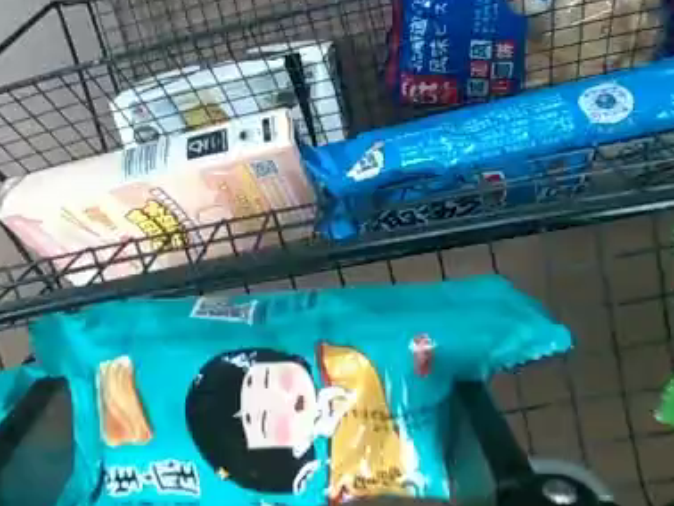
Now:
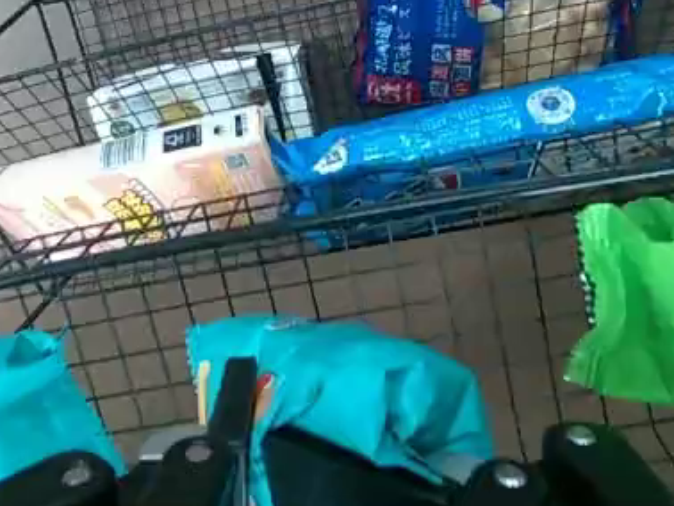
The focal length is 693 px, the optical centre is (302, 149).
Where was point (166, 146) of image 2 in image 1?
[190, 154]
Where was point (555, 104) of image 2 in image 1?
[610, 101]
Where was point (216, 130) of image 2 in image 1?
[243, 135]
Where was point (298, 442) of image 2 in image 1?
on the gripper
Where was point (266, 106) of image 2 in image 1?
[295, 108]
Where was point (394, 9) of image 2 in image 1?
[430, 4]
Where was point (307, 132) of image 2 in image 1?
[339, 136]
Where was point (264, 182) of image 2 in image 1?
[295, 190]
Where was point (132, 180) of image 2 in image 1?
[155, 190]
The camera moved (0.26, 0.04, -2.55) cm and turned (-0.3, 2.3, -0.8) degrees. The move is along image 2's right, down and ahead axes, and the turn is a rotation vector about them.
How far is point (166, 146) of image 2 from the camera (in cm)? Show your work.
Match in image 1: (190, 154)
Lens distortion: small
Corrected for the turn = (190, 154) rotated by (0.3, -2.3, 0.8) degrees = (161, 149)
Parallax in x = 161 - 166 = -5 px, too small to triangulate
Depth ≈ 35.5 cm
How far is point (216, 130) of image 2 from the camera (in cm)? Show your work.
Match in image 1: (243, 135)
Lens distortion: small
Corrected for the turn = (243, 135) rotated by (0.3, -2.3, 0.8) degrees = (215, 130)
Parallax in x = 215 - 216 = -1 px, too small to triangulate
Depth ≈ 35.5 cm
